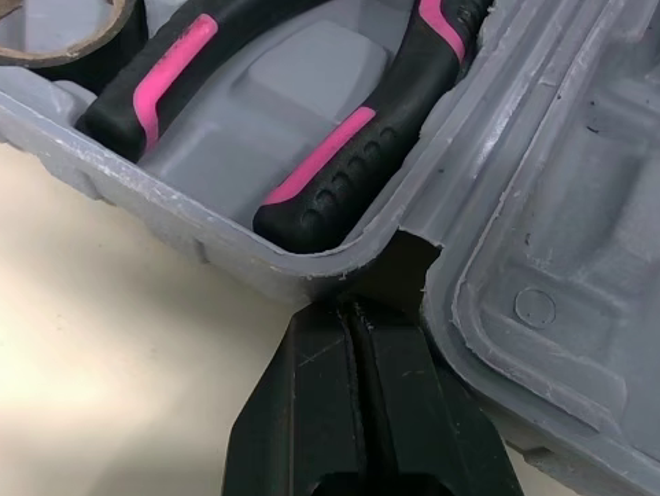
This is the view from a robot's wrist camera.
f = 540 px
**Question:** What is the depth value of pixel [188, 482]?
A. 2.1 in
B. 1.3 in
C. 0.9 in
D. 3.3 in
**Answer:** D.

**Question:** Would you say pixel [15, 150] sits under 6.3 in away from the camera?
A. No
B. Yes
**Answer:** B.

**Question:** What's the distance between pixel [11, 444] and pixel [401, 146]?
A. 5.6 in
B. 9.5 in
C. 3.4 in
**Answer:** C.

